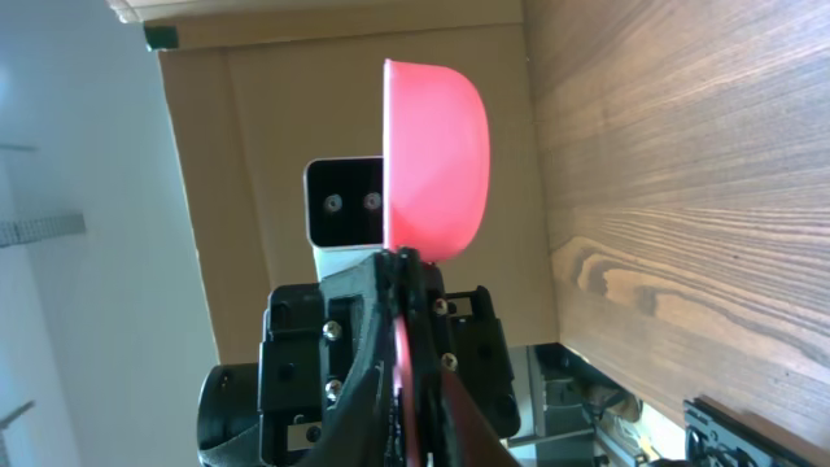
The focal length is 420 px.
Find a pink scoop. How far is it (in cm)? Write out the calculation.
Position in the image: (436, 138)
Edge pixels: (437, 66), (437, 261)
Size in the image = 261 - 66 = 195 px
Real size ≈ 6.2 cm
Depth = focal length · real size / size in the image = 420 · 6.2 / 195 = 13.4 cm
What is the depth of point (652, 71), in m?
0.51
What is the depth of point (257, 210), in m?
0.86
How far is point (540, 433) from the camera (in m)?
2.54
